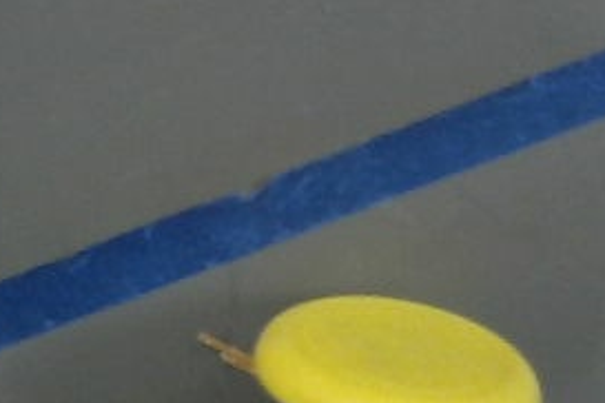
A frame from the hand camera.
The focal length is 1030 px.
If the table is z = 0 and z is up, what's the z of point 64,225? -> 0.0 centimeters
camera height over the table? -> 16.2 centimeters
